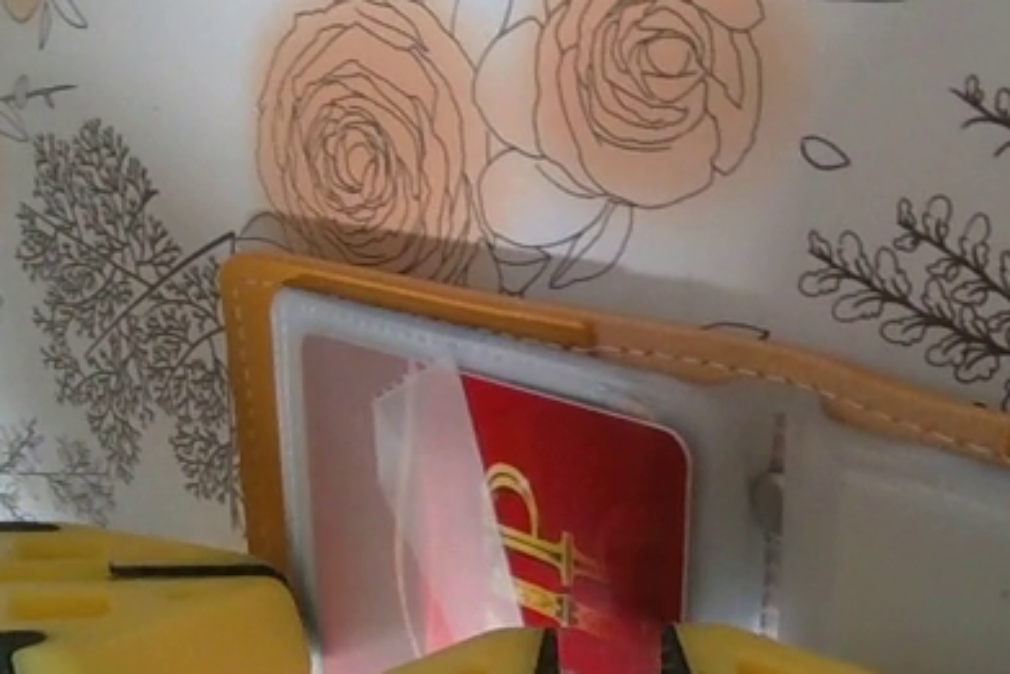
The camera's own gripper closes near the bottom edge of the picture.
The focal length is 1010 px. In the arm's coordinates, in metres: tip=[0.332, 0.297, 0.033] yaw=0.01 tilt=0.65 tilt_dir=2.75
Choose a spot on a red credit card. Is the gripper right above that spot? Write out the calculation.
Red credit card: at (597, 494)
Spot straight below the gripper: (657, 631)
Gap right in the picture ≈ -0.007 m
Gap up in the picture ≈ 0.013 m
Picture right, in the arm's axes = (cos(yaw), sin(yaw)) = (cos(0.01), sin(0.01)) = (1.000, 0.010)
Picture up, in the arm's axes = (-sin(yaw), cos(yaw)) = (-0.010, 1.000)
Move = gap right × picture right + gap up × picture up = -0.007 × (1.000, 0.010) + 0.013 × (-0.010, 1.000) = (-0.007, 0.013) m
Goal = tip + move = (0.332, 0.297) + (-0.007, 0.013) = (0.325, 0.310) m
Distance to move = √((-0.007)² + 0.013²) = 0.015 m
Lined up (within 0.02 m)? 0.015 < 0.02, so yes
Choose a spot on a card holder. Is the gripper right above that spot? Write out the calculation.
Card holder: at (409, 298)
Spot straight below the gripper: (657, 631)
Gap right in the picture ≈ -0.038 m
Gap up in the picture ≈ 0.028 m
Picture right, in the arm's axes = (cos(yaw), sin(yaw)) = (cos(0.01), sin(0.01)) = (1.000, 0.010)
Picture up, in the arm's axes = (-sin(yaw), cos(yaw)) = (-0.010, 1.000)
Move = gap right × picture right + gap up × picture up = -0.038 × (1.000, 0.010) + 0.028 × (-0.010, 1.000) = (-0.038, 0.028) m
Goal = tip + move = (0.332, 0.297) + (-0.038, 0.028) = (0.294, 0.325) m
Distance to move = √((-0.038)² + 0.028²) = 0.047 m
Lined up (within 0.02 m)? 0.047 ≥ 0.02, so no
